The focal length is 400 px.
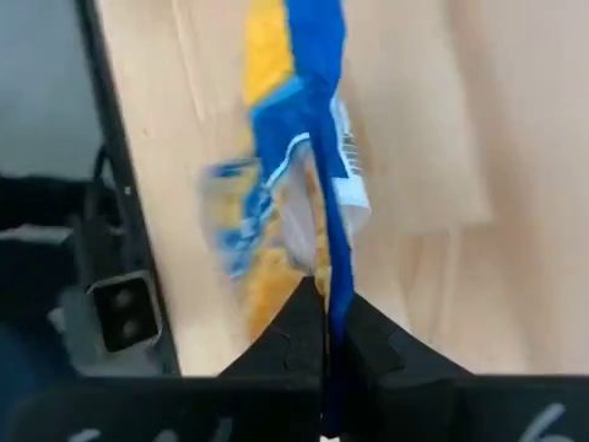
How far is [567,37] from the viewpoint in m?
0.149

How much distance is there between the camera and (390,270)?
186 millimetres

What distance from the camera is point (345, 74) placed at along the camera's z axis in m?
0.185

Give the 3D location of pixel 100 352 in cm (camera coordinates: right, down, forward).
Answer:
(-10.0, 6.8, 20.2)

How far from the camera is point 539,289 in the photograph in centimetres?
16.2

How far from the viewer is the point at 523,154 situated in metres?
0.159

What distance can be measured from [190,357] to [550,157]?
0.214 meters

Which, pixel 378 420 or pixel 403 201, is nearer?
pixel 378 420

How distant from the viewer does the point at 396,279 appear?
0.185 meters

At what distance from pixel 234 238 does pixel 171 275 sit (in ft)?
0.180

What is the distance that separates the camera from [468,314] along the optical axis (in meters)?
0.174

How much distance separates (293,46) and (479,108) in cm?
9.9

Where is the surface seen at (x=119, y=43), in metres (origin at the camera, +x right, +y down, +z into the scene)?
(-0.107, -0.108, 0.240)

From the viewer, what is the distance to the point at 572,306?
158 mm

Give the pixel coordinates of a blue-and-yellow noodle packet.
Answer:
[308, 135]

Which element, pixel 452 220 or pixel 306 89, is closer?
pixel 306 89

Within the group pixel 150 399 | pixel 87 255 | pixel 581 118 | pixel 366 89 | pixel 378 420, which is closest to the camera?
pixel 150 399

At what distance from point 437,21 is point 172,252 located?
0.183 m
